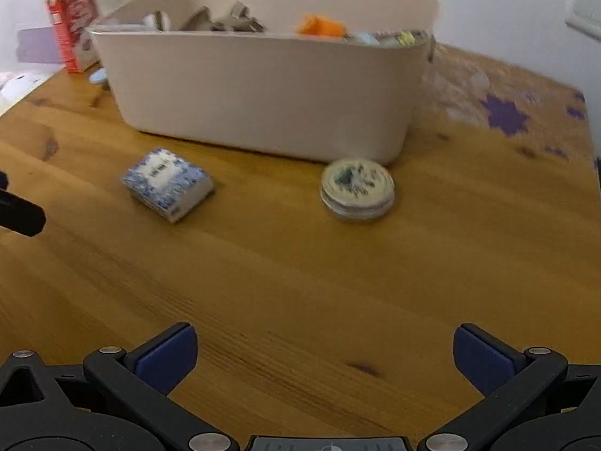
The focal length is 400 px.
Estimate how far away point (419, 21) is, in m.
0.357
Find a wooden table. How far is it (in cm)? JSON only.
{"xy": [387, 276], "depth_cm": 25.1}
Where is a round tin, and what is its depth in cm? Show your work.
Pixel: (358, 188)
Edge pixels: (320, 189), (395, 189)
Size in pixels = 395 - 320 = 75 px
Physical size: about 5.2 cm
Distance from the camera = focal length * physical size / size in pixels = 400 * 5.2 / 75 = 27.7 cm
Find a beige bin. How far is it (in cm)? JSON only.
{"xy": [258, 99], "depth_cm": 28.0}
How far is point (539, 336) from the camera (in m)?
0.221
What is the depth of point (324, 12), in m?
0.396
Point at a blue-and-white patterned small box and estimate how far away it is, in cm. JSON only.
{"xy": [168, 183], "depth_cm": 27.5}
